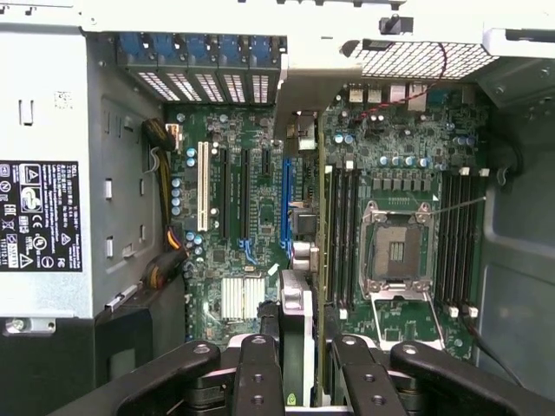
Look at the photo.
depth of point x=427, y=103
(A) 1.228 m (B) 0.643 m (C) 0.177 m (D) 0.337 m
D

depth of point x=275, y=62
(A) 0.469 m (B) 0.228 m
B

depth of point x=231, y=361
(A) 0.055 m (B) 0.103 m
B

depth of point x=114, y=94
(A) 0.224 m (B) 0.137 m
A

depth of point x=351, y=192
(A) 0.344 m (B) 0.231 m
A

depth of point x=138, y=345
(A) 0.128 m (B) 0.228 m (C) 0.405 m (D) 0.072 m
B

